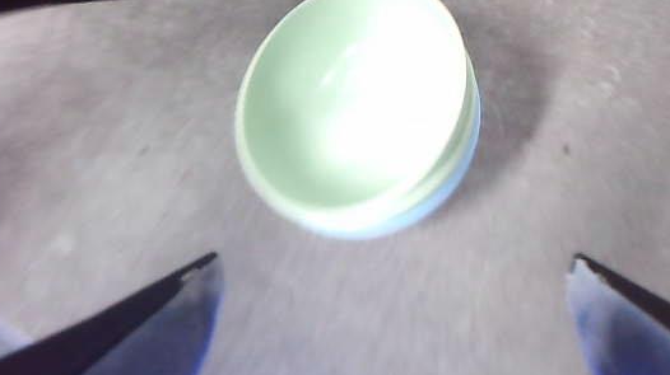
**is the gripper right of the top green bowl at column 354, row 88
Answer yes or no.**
yes

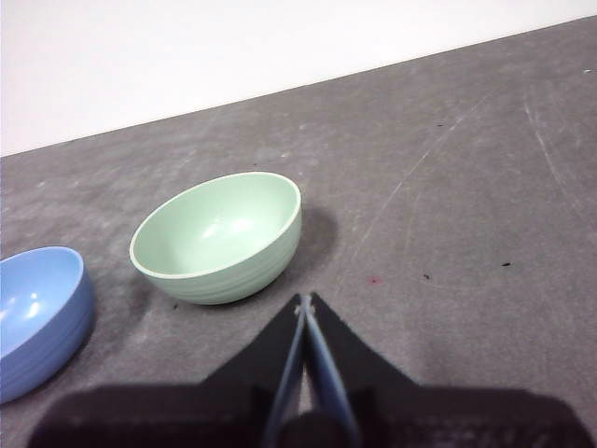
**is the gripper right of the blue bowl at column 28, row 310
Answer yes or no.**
yes

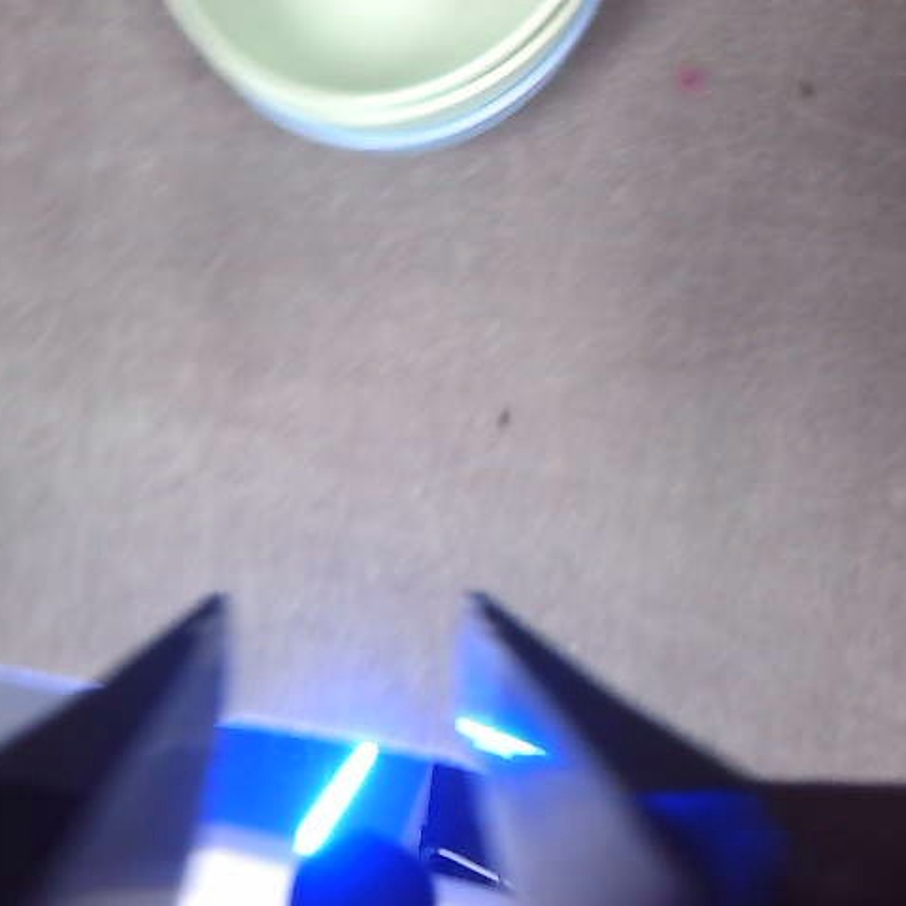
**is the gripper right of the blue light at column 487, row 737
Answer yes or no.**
no

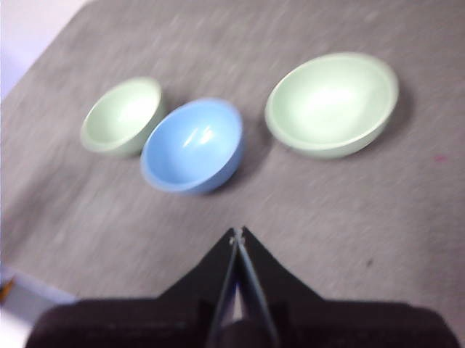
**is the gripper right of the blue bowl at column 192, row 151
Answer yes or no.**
yes

